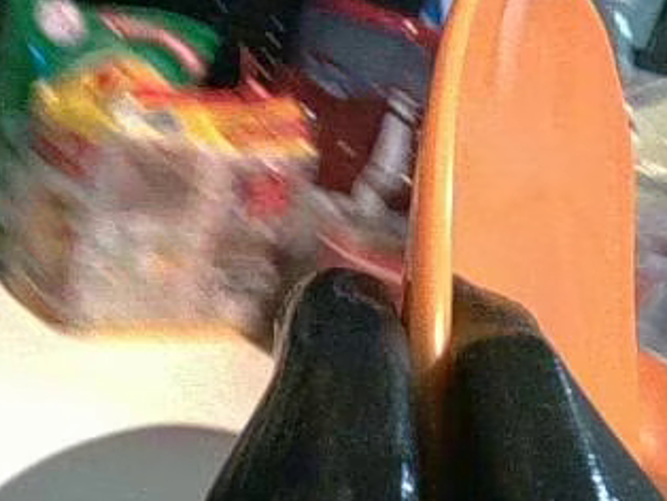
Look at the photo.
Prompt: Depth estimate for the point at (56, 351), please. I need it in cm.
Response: 40.2

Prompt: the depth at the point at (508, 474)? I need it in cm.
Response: 6.3

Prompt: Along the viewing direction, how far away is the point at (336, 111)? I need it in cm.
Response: 51.2

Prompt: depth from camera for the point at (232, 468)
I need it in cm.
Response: 6.8

